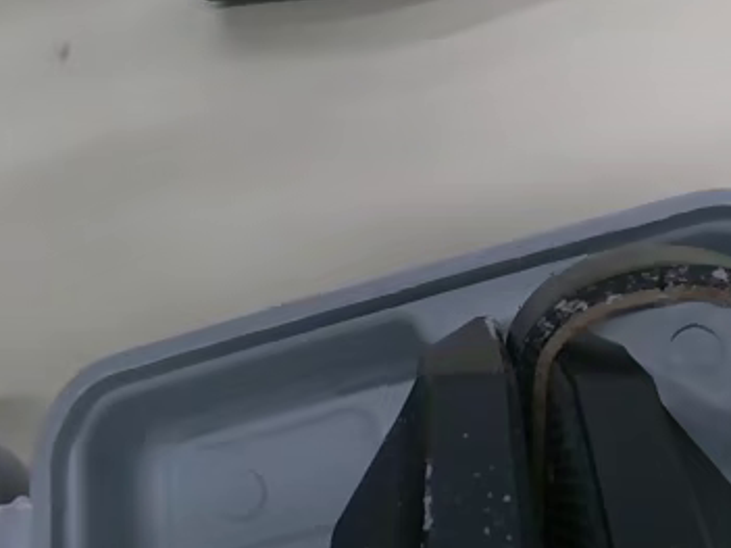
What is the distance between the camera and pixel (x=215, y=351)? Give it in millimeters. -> Approximately 127 mm.
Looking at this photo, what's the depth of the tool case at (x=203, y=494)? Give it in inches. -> The tool case at (x=203, y=494) sits about 5.4 in away.
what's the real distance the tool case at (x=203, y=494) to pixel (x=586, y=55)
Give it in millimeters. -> About 107 mm apart.
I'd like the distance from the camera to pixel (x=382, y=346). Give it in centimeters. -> Approximately 12.7 cm.
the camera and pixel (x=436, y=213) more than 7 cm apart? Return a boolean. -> true
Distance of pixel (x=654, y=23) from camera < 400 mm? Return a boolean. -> true
